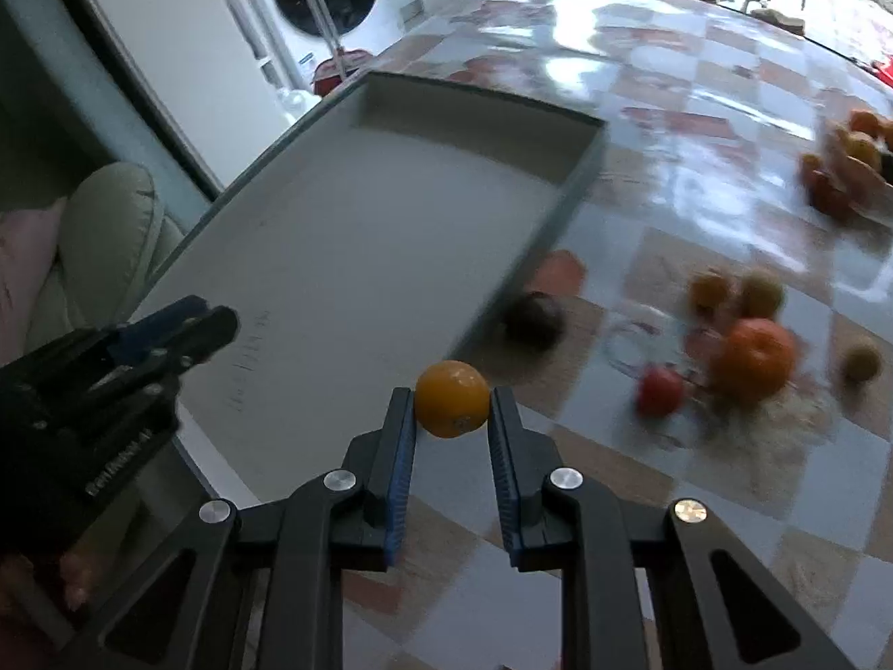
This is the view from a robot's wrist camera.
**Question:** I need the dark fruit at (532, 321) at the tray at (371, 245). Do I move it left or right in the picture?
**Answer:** left

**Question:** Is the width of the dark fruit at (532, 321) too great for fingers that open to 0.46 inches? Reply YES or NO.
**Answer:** YES

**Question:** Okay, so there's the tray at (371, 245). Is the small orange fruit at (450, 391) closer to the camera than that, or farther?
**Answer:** closer

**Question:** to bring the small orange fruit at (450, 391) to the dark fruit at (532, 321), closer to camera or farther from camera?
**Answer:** farther

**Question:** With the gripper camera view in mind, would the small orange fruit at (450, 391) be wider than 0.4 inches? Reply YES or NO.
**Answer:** YES

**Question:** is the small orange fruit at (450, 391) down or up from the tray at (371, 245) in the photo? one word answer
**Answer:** down

